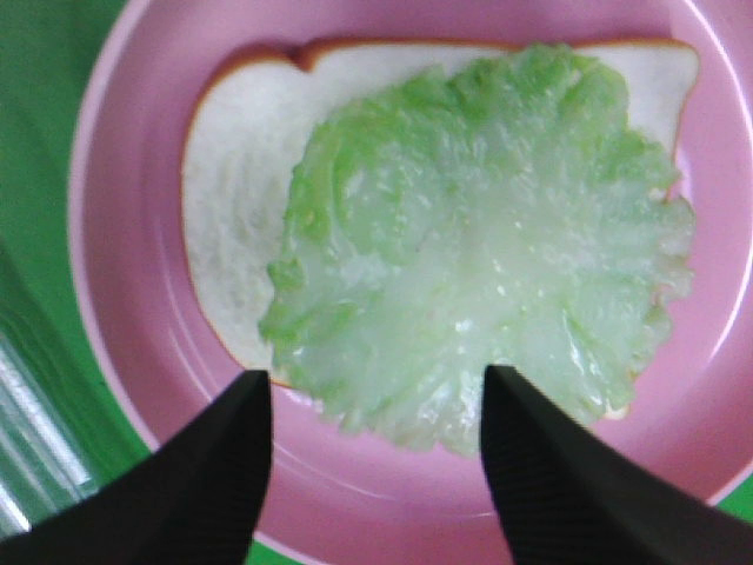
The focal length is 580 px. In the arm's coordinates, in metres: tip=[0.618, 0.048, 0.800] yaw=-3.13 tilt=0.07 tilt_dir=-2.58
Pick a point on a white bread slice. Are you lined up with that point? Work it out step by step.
White bread slice: at (260, 111)
Going straight down, the gripper lands at: (363, 323)
Offset right in the picture ~ -0.026 m
Offset up in the picture ~ 0.056 m
Picture right, in the arm's axes = (cos(yaw), sin(yaw)) = (cos(-3.13), sin(-3.13)) = (-1.000, -0.012)
Picture up, in the arm's axes = (-sin(yaw), cos(yaw)) = (0.012, -1.000)
Move = offset right * picture right + offset up * picture up = -0.026 * (-1.000, -0.012) + 0.056 * (0.012, -1.000) = (0.027, -0.056) m
Target = tip + move = (0.618, 0.048) + (0.027, -0.056) = (0.645, -0.008) m
Distance to move = sqrt(0.027**2 + (-0.056)**2) = 0.062 m
Lined up (within 0.02 m)? 0.062 >= 0.02, so no
